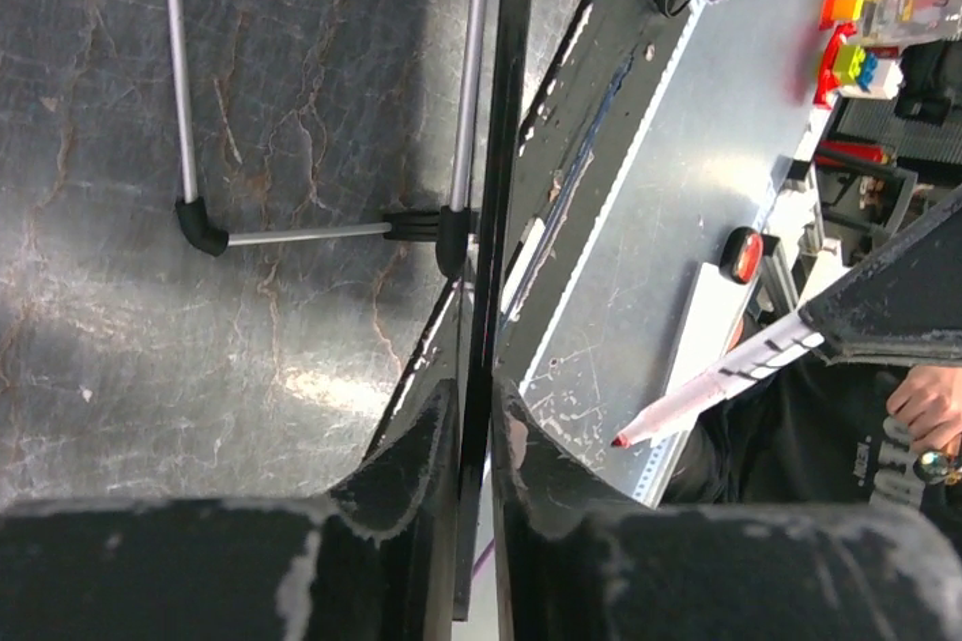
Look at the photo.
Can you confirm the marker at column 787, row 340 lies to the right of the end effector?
yes

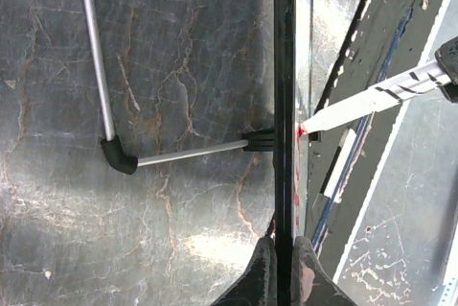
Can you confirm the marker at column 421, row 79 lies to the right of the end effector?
yes

